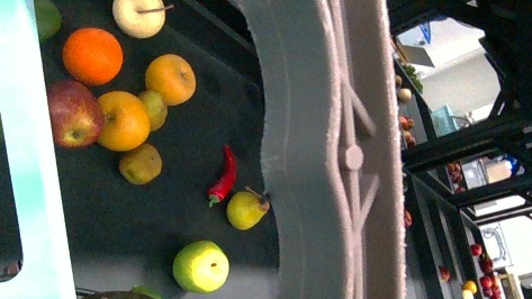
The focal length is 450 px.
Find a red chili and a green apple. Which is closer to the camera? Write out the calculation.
Red chili: at (221, 191), depth ≈ 73.6 cm
Green apple: at (201, 265), depth ≈ 59.7 cm
Depths: 59.7 < 73.6
Answer: green apple
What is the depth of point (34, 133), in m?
0.201
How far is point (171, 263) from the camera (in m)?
0.628
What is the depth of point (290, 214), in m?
0.065
